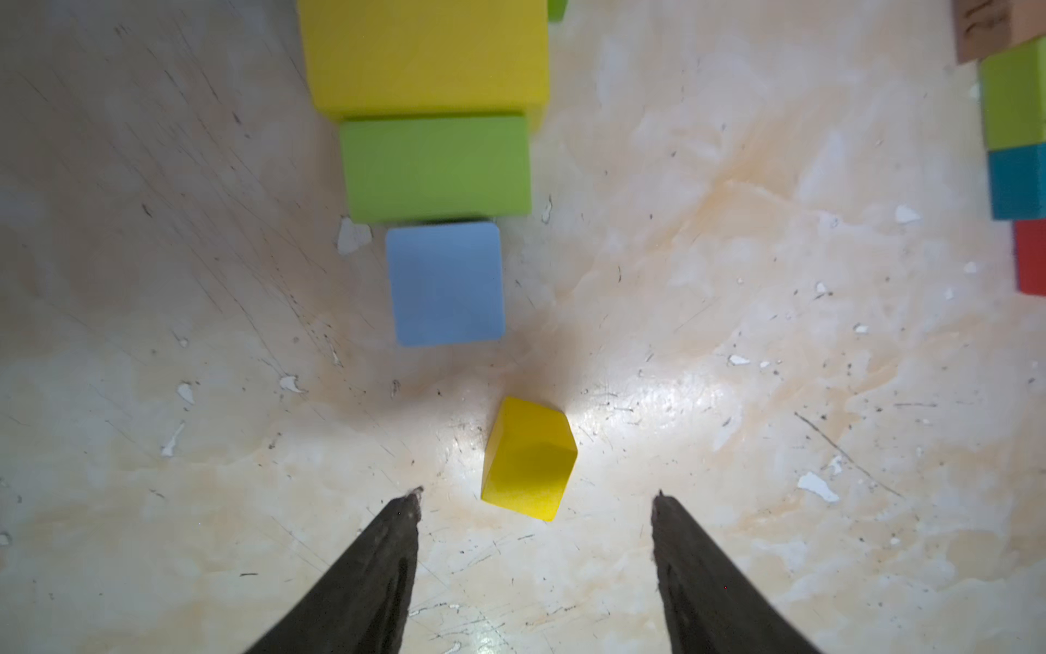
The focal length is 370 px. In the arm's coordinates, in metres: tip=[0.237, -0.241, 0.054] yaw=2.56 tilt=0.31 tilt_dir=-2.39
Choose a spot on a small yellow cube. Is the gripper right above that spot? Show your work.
Small yellow cube: at (529, 459)
Going straight down, the gripper lands at: (522, 475)
Gap right in the picture ≈ 0.003 m
Gap up in the picture ≈ 0.005 m
Picture right, in the arm's axes = (cos(yaw), sin(yaw)) = (cos(2.56), sin(2.56)) = (-0.836, 0.549)
Picture up, in the arm's axes = (-sin(yaw), cos(yaw)) = (-0.549, -0.836)
Move = gap right × picture right + gap up × picture up = 0.003 × (-0.836, 0.549) + 0.005 × (-0.549, -0.836) = (-0.005, -0.003) m
Target = tip + move = (0.237, -0.241) + (-0.005, -0.003) = (0.232, -0.244) m
Length of the move = √((-0.005)² + (-0.003)²) = 0.006 m
Lined up (within 0.02 m)? 0.006 < 0.02, so yes
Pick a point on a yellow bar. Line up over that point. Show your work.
Yellow bar: at (423, 53)
Going straight down, the gripper lands at: (522, 475)
Gap right in the picture ≈ -0.024 m
Gap up in the picture ≈ 0.109 m
Picture right, in the arm's axes = (cos(yaw), sin(yaw)) = (cos(2.56), sin(2.56)) = (-0.836, 0.549)
Picture up, in the arm's axes = (-sin(yaw), cos(yaw)) = (-0.549, -0.836)
Move = gap right × picture right + gap up × picture up = -0.024 × (-0.836, 0.549) + 0.109 × (-0.549, -0.836) = (-0.040, -0.104) m
Target = tip + move = (0.237, -0.241) + (-0.040, -0.104) = (0.197, -0.345) m
Length of the move = √((-0.040)² + (-0.104)²) = 0.111 m
Lined up to begin with (within 0.02 m)? 0.111 ≥ 0.02, so no
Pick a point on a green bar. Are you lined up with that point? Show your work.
Green bar: at (437, 170)
Going straight down, the gripper lands at: (522, 475)
Gap right in the picture ≈ -0.022 m
Gap up in the picture ≈ 0.085 m
Picture right, in the arm's axes = (cos(yaw), sin(yaw)) = (cos(2.56), sin(2.56)) = (-0.836, 0.549)
Picture up, in the arm's axes = (-sin(yaw), cos(yaw)) = (-0.549, -0.836)
Move = gap right × picture right + gap up × picture up = -0.022 × (-0.836, 0.549) + 0.085 × (-0.549, -0.836) = (-0.028, -0.083) m
Target = tip + move = (0.237, -0.241) + (-0.028, -0.083) = (0.209, -0.324) m
Length of the move = √((-0.028)² + (-0.083)²) = 0.088 m
Lined up (within 0.02 m)? 0.088 ≥ 0.02, so no
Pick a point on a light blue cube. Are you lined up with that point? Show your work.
Light blue cube: at (448, 284)
Going straight down, the gripper lands at: (522, 475)
Gap right in the picture ≈ -0.020 m
Gap up in the picture ≈ 0.056 m
Picture right, in the arm's axes = (cos(yaw), sin(yaw)) = (cos(2.56), sin(2.56)) = (-0.836, 0.549)
Picture up, in the arm's axes = (-sin(yaw), cos(yaw)) = (-0.549, -0.836)
Move = gap right × picture right + gap up × picture up = -0.020 × (-0.836, 0.549) + 0.056 × (-0.549, -0.836) = (-0.014, -0.058) m
Target = tip + move = (0.237, -0.241) + (-0.014, -0.058) = (0.223, -0.299) m
Length of the move = √((-0.014)² + (-0.058)²) = 0.060 m
Lined up (within 0.02 m)? 0.060 ≥ 0.02, so no
